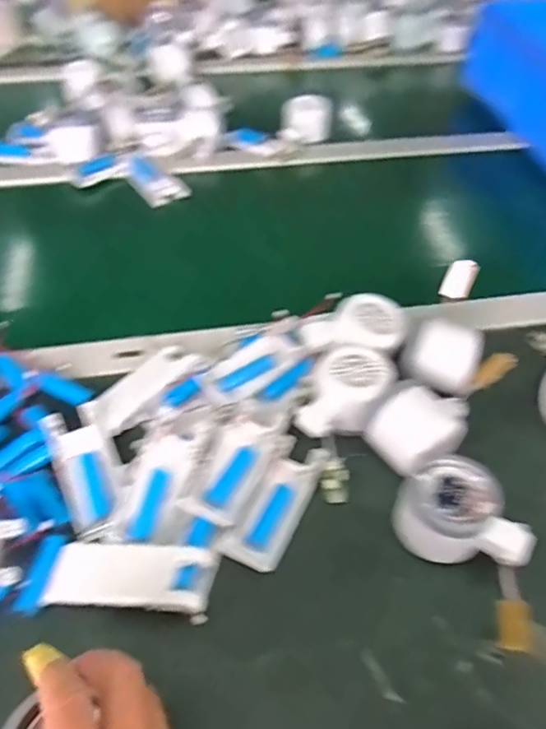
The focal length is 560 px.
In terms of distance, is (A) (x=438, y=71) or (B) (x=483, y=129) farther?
(A) (x=438, y=71)

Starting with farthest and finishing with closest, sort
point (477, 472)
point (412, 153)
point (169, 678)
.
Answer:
1. point (412, 153)
2. point (477, 472)
3. point (169, 678)

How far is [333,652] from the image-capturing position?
0.35 meters

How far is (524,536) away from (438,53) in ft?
3.07

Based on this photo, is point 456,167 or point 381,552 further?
point 456,167

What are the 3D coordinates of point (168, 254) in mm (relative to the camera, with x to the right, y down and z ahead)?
(-158, -167, 849)

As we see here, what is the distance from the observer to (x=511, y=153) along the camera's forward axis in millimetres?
804

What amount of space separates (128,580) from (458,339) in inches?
12.14

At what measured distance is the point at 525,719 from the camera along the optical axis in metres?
0.33

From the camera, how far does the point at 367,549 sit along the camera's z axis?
1.287 ft

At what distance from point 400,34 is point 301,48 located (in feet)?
0.59

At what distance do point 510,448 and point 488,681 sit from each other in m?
0.18

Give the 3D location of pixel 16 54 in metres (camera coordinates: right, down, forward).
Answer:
(-0.445, -0.538, 0.969)

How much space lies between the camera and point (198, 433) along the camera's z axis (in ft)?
1.42

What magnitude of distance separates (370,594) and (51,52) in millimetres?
1054

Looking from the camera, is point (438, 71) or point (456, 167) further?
point (438, 71)

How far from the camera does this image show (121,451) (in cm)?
43.2

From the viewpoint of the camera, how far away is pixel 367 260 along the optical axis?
85.6 cm

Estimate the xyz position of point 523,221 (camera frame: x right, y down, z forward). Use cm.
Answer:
(36.8, -21.0, 81.9)

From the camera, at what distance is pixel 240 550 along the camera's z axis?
0.38m

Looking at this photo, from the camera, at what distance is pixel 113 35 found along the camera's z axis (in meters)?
0.97

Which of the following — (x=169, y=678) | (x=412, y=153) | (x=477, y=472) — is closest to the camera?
(x=169, y=678)

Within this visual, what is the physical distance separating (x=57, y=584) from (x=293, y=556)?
0.512 feet
